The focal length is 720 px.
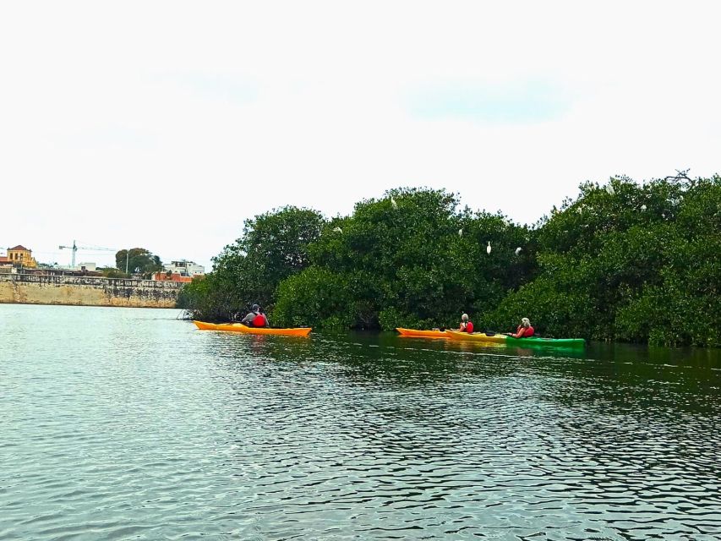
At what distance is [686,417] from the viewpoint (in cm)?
1722

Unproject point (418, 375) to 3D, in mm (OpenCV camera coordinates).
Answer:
(2033, 3669, 25016)

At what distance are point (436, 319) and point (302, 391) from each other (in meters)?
37.3

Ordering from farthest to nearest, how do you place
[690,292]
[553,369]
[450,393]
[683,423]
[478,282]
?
[478,282], [690,292], [553,369], [450,393], [683,423]

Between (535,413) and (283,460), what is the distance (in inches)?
300

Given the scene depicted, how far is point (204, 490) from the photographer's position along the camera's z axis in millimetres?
10422

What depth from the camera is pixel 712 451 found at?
44.3 feet

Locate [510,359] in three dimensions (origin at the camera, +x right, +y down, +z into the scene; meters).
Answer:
(6.64, 3.96, 31.83)

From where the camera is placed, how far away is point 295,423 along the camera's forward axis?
15562mm

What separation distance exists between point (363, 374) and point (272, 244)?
46.3m

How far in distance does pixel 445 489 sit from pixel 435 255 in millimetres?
45340

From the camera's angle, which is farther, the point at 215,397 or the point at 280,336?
the point at 280,336

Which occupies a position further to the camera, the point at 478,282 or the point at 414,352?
the point at 478,282

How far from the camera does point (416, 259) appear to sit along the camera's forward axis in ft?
188

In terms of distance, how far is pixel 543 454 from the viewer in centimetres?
1316

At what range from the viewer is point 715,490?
432 inches

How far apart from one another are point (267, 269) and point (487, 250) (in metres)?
23.5

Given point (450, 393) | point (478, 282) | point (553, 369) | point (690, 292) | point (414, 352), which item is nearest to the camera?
point (450, 393)

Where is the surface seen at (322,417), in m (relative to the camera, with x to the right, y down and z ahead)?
(-0.87, 3.35, 16.38)

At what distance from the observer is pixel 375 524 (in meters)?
9.14

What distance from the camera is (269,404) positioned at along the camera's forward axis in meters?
18.0

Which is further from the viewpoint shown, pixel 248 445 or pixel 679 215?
pixel 679 215

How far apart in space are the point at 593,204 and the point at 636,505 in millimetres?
43331
